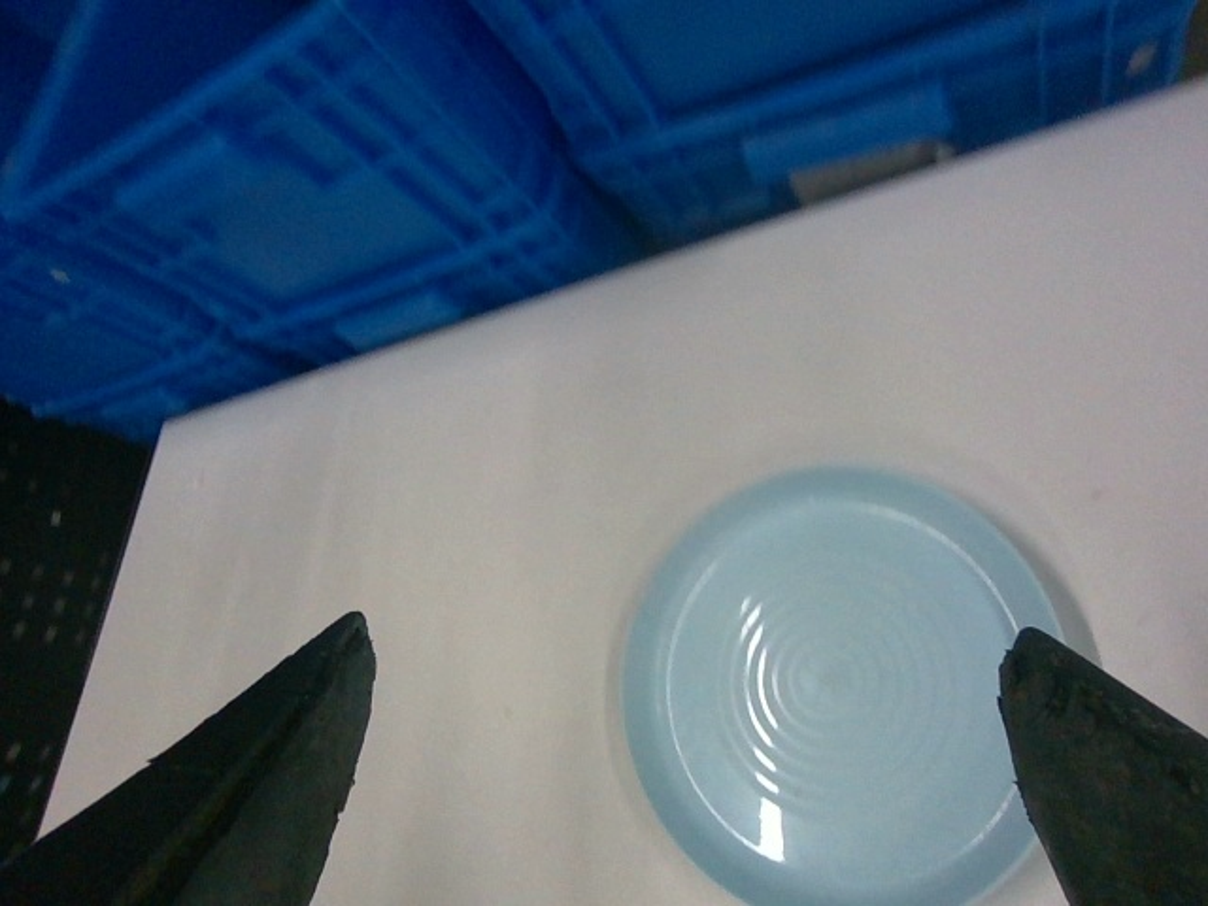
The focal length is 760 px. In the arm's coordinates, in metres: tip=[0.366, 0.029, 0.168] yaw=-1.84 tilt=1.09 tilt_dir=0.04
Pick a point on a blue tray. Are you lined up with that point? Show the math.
Blue tray: at (844, 686)
Going straight down, the gripper lands at: (957, 790)
Error right in the image ≈ -0.036 m
Error up in the image ≈ 0.042 m
Image right, in the arm's axes = (cos(yaw), sin(yaw)) = (cos(-1.84), sin(-1.84)) = (-0.266, -0.964)
Image up, in the arm's axes = (-sin(yaw), cos(yaw)) = (0.964, -0.266)
Move = error right × image right + error up × image up = -0.036 × (-0.266, -0.964) + 0.042 × (0.964, -0.266) = (0.050, 0.024) m
Goal = tip + move = (0.366, 0.029) + (0.050, 0.024) = (0.416, 0.053) m
Length of the move = √(0.050² + 0.024²) = 0.055 m
Lined up (within 0.02 m)? 0.055 ≥ 0.02, so no
